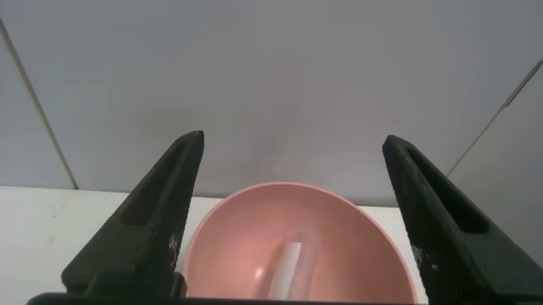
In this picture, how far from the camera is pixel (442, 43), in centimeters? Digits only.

20.6

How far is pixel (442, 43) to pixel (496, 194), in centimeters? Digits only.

22.2

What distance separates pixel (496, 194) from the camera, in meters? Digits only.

0.323

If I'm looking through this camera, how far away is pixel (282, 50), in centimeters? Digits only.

20.1

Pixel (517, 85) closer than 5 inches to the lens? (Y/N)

N

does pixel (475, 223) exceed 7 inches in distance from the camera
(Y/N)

N

